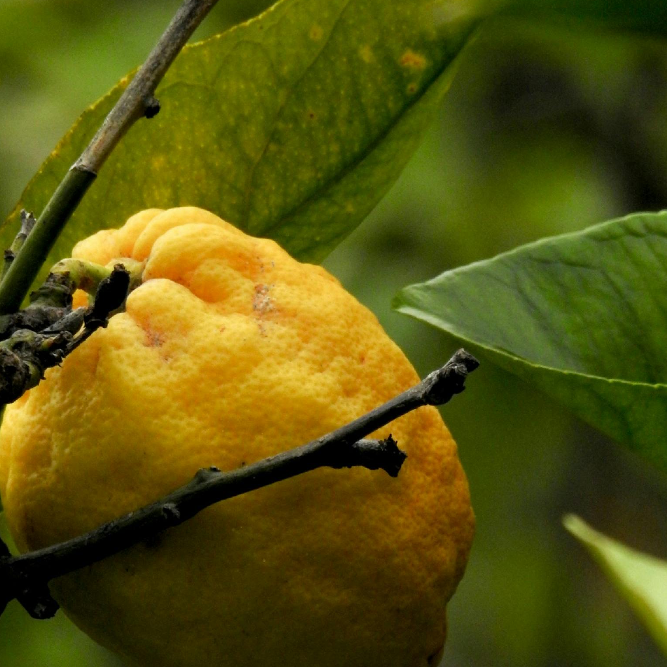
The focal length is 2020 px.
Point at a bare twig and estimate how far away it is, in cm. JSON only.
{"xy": [239, 483], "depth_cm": 31.8}
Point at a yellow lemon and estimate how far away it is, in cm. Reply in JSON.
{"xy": [231, 407], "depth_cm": 34.0}
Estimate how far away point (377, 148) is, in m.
0.382
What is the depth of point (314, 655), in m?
0.351
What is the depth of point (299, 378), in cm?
34.4
